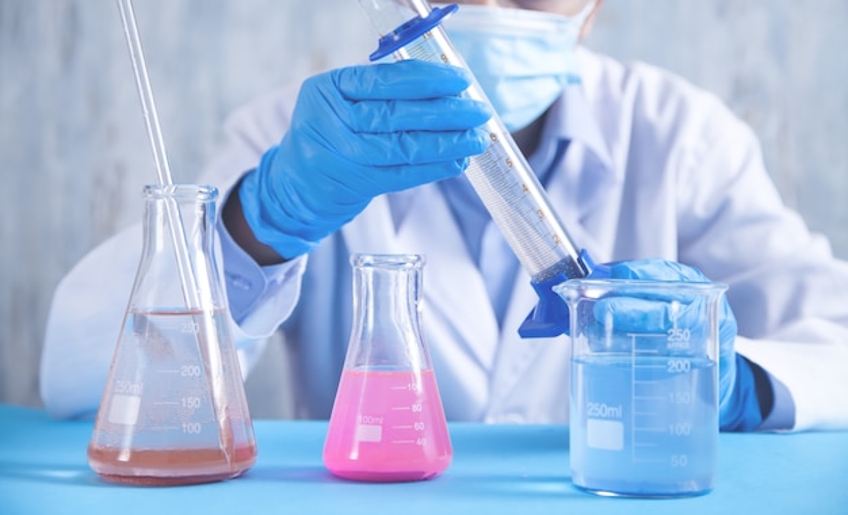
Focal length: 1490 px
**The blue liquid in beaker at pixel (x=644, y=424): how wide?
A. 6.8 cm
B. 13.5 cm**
A

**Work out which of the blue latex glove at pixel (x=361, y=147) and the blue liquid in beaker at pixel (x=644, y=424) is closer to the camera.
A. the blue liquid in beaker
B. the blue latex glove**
A

